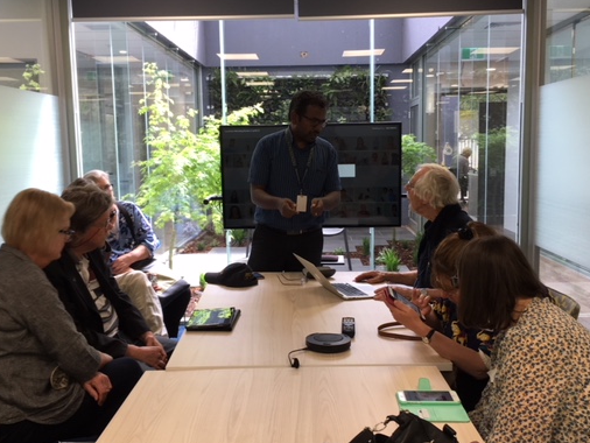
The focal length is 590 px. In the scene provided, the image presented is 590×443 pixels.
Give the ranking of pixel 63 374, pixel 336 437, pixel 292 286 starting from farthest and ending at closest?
pixel 292 286 → pixel 63 374 → pixel 336 437

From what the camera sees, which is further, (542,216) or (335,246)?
(335,246)

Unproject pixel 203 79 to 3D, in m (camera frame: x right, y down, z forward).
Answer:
(-0.93, -1.44, 6.01)

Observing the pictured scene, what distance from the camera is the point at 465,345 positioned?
2.25 metres

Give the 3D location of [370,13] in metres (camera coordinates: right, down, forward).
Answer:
(0.64, -1.77, 5.02)

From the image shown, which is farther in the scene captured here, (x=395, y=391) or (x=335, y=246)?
(x=335, y=246)

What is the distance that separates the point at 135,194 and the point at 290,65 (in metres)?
2.00

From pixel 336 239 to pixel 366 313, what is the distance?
3.07 m

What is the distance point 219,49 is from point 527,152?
3.07m

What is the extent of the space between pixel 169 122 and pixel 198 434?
484 cm

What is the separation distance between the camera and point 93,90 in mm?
5465

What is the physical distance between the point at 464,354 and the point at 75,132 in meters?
4.28

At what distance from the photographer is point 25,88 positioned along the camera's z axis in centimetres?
452

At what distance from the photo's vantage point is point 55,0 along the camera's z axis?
5.06 meters

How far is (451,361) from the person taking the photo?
2.16 metres

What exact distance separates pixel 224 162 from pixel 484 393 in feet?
11.7

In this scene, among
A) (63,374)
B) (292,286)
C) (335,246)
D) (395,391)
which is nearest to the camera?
(395,391)

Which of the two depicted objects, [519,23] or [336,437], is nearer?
[336,437]

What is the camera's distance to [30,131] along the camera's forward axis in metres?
4.57

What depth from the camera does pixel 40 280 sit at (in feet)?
6.88

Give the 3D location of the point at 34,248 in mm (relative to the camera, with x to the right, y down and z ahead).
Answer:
(-951, 100, 2168)

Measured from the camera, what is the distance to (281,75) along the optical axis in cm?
597

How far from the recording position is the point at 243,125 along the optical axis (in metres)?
5.16
